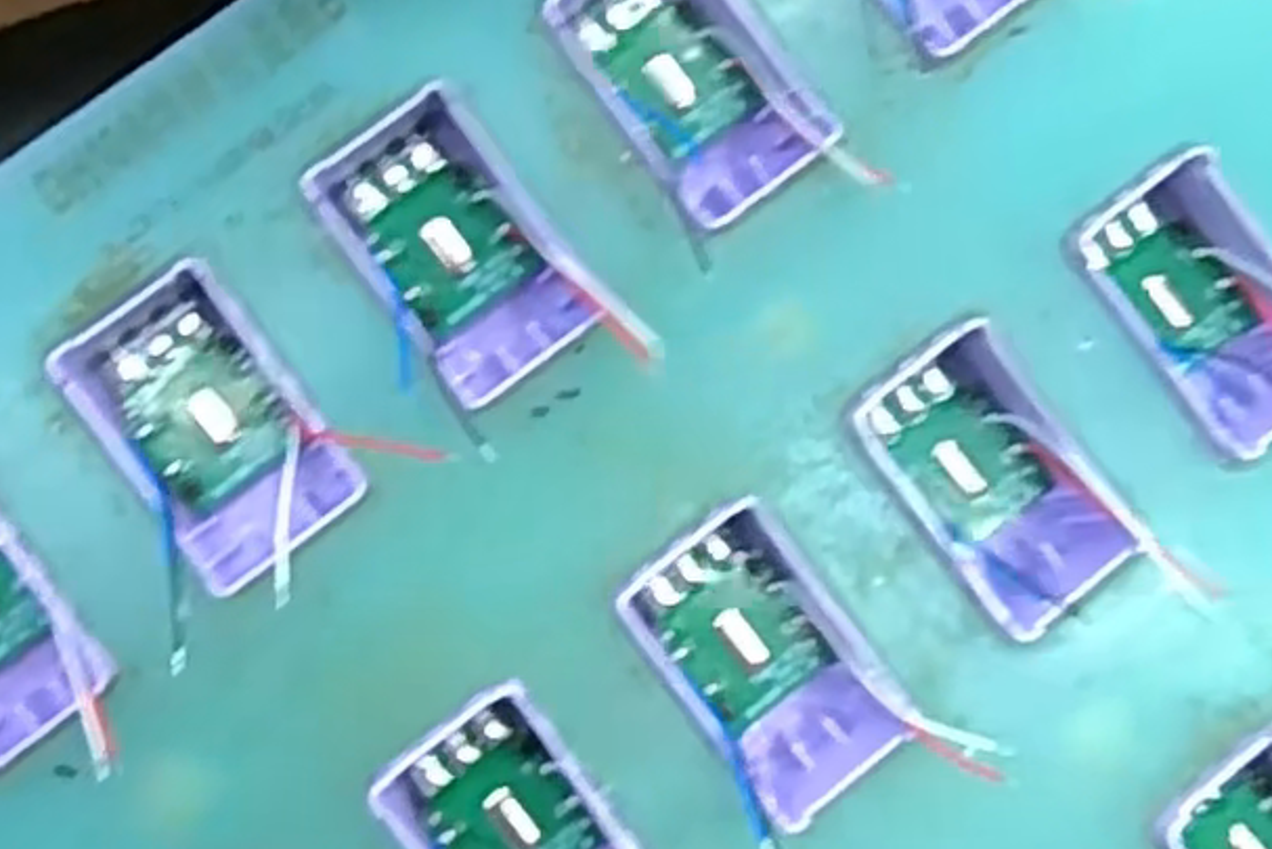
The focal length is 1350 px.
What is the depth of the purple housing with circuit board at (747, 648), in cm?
14.8
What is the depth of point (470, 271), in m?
0.141
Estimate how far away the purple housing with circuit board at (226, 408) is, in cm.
14.4
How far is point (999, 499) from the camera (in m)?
0.145
